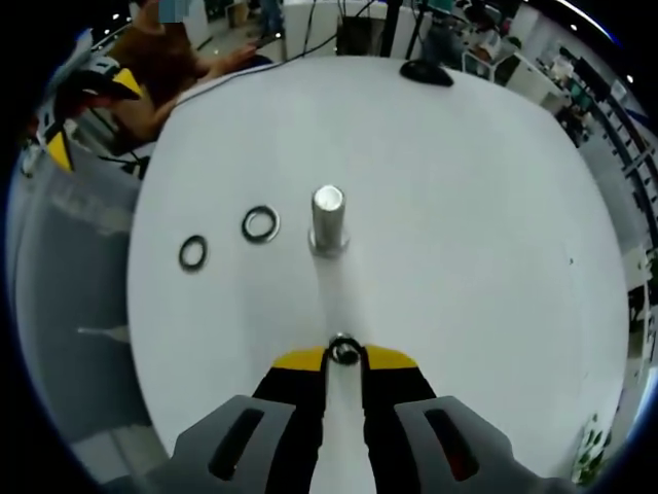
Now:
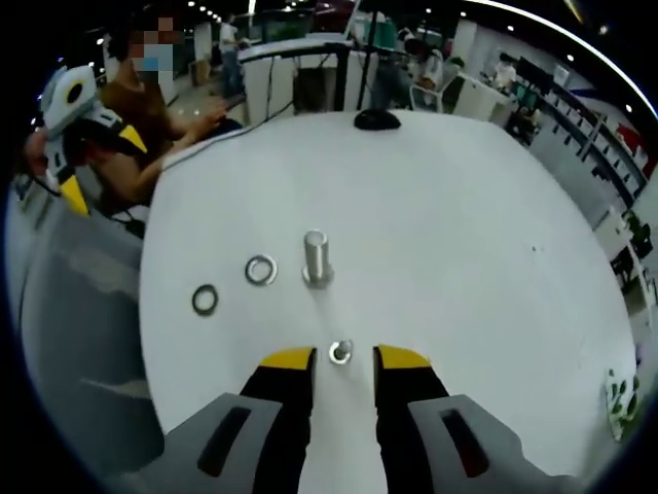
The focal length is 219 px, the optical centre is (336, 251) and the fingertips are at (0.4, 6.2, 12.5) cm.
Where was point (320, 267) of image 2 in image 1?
[330, 233]
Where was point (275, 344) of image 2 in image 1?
[268, 315]
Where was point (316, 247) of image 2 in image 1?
[327, 213]
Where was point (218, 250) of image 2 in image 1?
[216, 195]
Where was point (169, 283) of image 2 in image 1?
[160, 230]
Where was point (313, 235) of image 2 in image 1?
[325, 195]
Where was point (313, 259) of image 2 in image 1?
[322, 224]
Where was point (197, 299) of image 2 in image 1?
[185, 252]
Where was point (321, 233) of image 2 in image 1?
[337, 192]
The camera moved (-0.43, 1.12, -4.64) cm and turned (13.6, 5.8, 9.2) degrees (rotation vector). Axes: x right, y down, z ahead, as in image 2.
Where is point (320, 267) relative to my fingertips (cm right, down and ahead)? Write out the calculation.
Same point in image 1: (330, 233)
Lens distortion: small
With the camera's turn undone = (330, 233) rotated by (-13.6, -5.8, -9.2) degrees = (309, 288)
Shift in y = 288 - 267 = 21 px
Pixels from centre = 288 - 251 = 37 px
Depth = (focal length * move down - pixels from centre * move ahead) / shift = (219 * 1.12 - 37 * (-4.64)) / 21 = (245.28 - (-171.68)) / 21 = 416.96 / 21 = 19.9 cm
Right of the camera = (x - centre x) * depth / focal length = (320 - 336) * 19.9 / 219 = -1.5 cm
Down from the camera = (y - centre y) * depth / focal length = (267 - 251) * 19.9 / 219 = 1.5 cm
From the fingertips = (right, down, depth) - fingertips = (-1.5, 1.5, 19.9) - (0.4, 6.2, 12.5) = (-1.9, -4.7, 7.4) cm
Between the fingers? no
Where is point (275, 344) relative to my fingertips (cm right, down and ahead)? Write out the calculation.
Same point in image 1: (268, 315)
Lens distortion: small
With the camera's turn undone = (268, 315) rotated by (-13.6, -5.8, -9.2) degrees = (251, 395)
Shift in y = 395 - 344 = 51 px
Pixels from centre = 395 - 251 = 144 px
Depth = (focal length * move down - pixels from centre * move ahead) / shift = (219 * 1.12 - 144 * (-4.64)) / 51 = (245.28 - (-668.16)) / 51 = 913.44 / 51 = 17.9 cm
Right of the camera: about -5.5 cm
Down from the camera: about 8.3 cm
From the fingertips = (right, down, depth) - fingertips = (-5.5, 8.3, 17.9) - (0.4, 6.2, 12.5) = (-5.9, 2.1, 5.4) cm
Between the fingers? no
